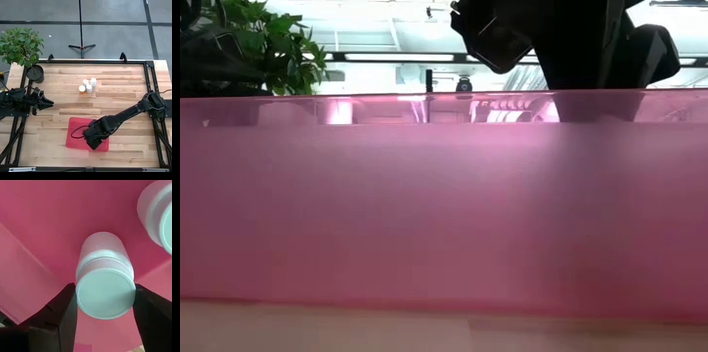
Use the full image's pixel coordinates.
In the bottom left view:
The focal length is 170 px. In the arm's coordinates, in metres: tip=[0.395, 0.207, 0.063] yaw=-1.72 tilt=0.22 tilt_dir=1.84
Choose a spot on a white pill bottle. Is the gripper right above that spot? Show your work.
White pill bottle: at (103, 268)
Going straight down, the gripper lands at: (107, 289)
Error right in the image ≈ -0.002 m
Error up in the image ≈ 0.019 m
Image right, in the arm's axes = (cos(yaw), sin(yaw)) = (cos(-1.72), sin(-1.72)) = (-0.149, -0.989)
Image up, in the arm's axes = (-sin(yaw), cos(yaw)) = (0.989, -0.149)
Move = error right × image right + error up × image up = -0.002 × (-0.149, -0.989) + 0.019 × (0.989, -0.149) = (0.019, -0.001) m
New position = tip + move = (0.395, 0.207) + (0.019, -0.001) = (0.414, 0.206) m
Length of the move = √(0.019² + (-0.001)²) = 0.019 m
Lined up (within 0.02 m)? 0.019 < 0.02, so yes
